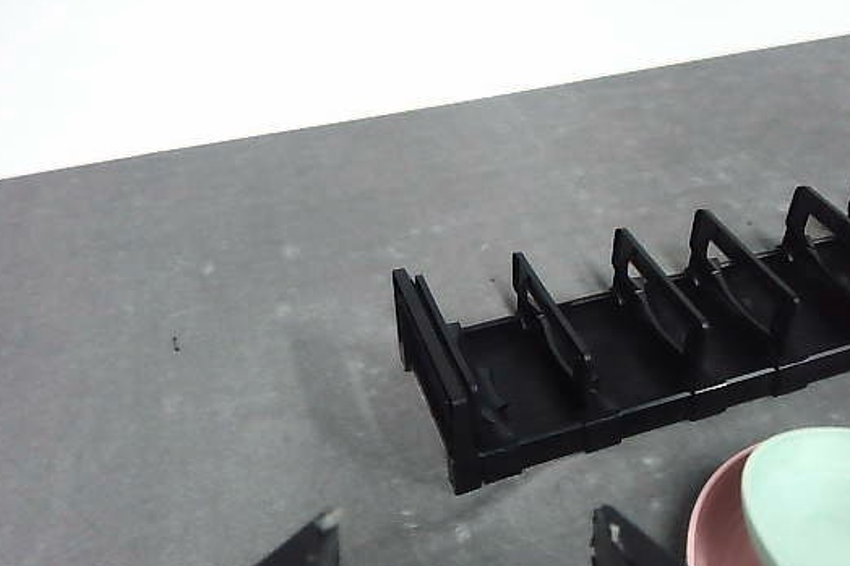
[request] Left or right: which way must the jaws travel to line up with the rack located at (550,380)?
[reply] Right.
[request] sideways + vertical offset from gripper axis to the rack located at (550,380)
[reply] Right by 5.3 cm, down by 11.4 cm.
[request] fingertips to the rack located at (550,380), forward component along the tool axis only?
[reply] About 34.4 cm.
